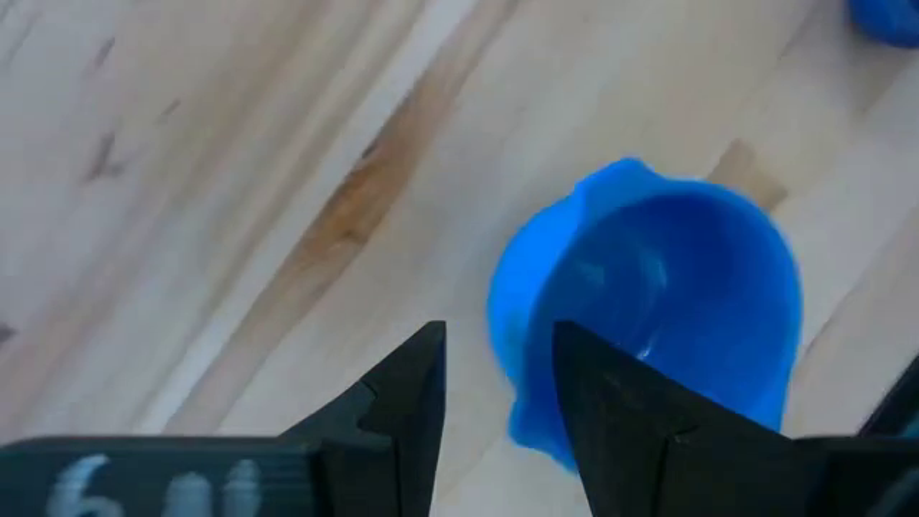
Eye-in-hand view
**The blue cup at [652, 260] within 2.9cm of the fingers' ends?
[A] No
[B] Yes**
[A]

